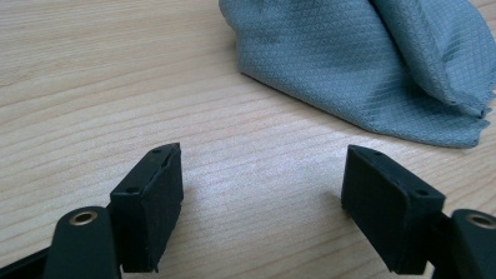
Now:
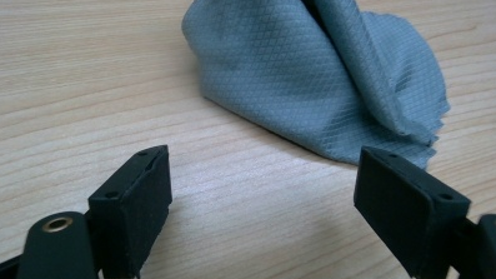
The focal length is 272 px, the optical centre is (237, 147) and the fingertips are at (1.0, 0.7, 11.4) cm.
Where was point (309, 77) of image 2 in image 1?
[352, 48]
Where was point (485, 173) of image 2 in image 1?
out of view
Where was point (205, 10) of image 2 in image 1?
out of view
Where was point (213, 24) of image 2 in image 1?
out of view
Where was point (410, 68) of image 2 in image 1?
[458, 37]
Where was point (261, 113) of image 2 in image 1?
[302, 86]
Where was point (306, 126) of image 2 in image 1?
[348, 99]
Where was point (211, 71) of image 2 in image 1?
[251, 46]
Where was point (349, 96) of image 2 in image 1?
[393, 67]
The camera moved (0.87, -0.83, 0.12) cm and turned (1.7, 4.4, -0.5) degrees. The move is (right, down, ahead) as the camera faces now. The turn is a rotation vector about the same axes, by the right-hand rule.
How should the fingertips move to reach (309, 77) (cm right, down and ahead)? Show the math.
Match in image 1: (352, 48)
Lens distortion: small
With the camera's turn undone = (352, 48) rotated by (-1.7, -4.4, 0.5) degrees = (328, 61)
Disparity in x = 328 − 309 = 19 px
Pixels from centre = 328 − 237 = 91 px
Depth = (focal length × move right − pixels from centre × move ahead) / disparity = (272 × 0.87 − 91 × 0.12) / 19 = (236.64 − 10.92) / 19 = 225.72 / 19 = 11.9 cm
Right of the camera = (x − centre x) × depth / focal length = (309 − 237) × 11.9 / 272 = 3.2 cm
Down from the camera = (y − centre y) × depth / focal length = (77 − 147) × 11.9 / 272 = -3.1 cm
Offset = (right, down, depth) − fingertips = (3.2, -3.1, 11.9) − (1.0, 0.7, 11.4) = (2.2, -3.8, 0.5) cm
Between the fingers? no
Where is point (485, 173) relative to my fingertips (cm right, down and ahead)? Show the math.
Match in image 1: out of view, so can't triangulate
Depth ≈ 12.9 cm
Right of the camera = (x − centre x) × depth / focal length = (485 − 237) × 12.9 / 272 = 11.8 cm
Down from the camera = (y − centre y) × depth / focal length = (173 − 147) × 12.9 / 272 = 1.2 cm
Offset = (right, down, depth) − fingertips = (11.8, 1.2, 12.9) − (1.0, 0.7, 11.4) = (10.8, 0.5, 1.5) cm
Between the fingers? no
